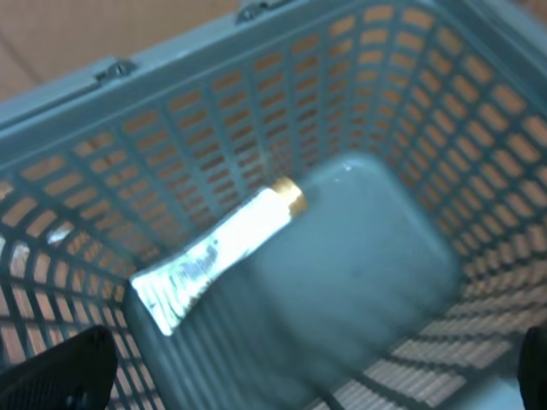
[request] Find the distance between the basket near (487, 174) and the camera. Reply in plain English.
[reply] It's about 0.354 m away.
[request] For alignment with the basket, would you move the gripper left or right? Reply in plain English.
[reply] right
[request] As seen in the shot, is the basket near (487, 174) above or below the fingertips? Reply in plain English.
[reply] In the shot, the basket near (487, 174) is above the fingertips.
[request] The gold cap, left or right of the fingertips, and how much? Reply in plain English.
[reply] Something like 0.031 m to the left.
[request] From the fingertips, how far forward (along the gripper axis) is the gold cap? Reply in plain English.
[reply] About 0.341 m, forward only.
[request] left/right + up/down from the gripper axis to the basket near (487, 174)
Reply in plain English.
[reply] You'd move 0.163 m to the right and 0.052 m down.
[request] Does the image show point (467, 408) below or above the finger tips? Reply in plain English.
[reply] Point (467, 408) appears below the finger tips in the image.
